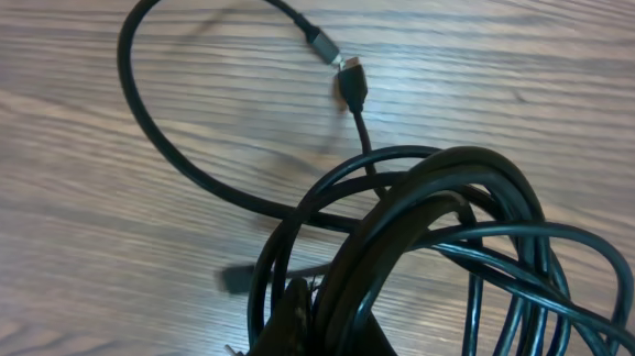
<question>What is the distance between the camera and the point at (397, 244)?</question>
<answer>The distance between the lens and the point at (397, 244) is 7.9 centimeters.</answer>
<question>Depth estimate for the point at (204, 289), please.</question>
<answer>From the viewpoint of this photo, the point at (204, 289) is 25.7 centimeters away.</answer>
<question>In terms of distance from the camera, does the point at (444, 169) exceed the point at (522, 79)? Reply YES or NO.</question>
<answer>NO</answer>
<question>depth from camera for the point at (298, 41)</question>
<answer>The camera sees the point at (298, 41) at a depth of 23.2 centimeters.</answer>
